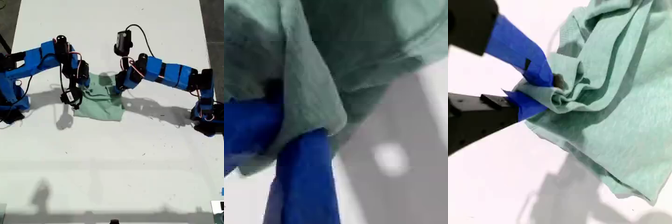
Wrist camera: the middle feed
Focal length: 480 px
Q: How distant is pixel column 365, row 155 from pixel column 434, row 163? I need it in mm. Use a full sentence.
A: Measured point to point, pixel column 434, row 163 and pixel column 365, row 155 are 30 millimeters apart.
Q: the depth at pixel column 434, row 163? I need it in mm. Use a full sentence.
A: In camera coordinates, pixel column 434, row 163 has a depth of 209 millimeters.
Q: Estimate the real-world distance between pixel column 242, row 185 and pixel column 390, row 217. I need it in mm. Use a full sentence.
A: Going straight from pixel column 242, row 185 to pixel column 390, row 217 covers 82 millimeters.
Q: Which is further into the scene, pixel column 242, row 185 or pixel column 438, row 199? Use a full sentence.
A: Of pixel column 242, row 185 and pixel column 438, row 199, the one farther from the camera is pixel column 242, row 185.
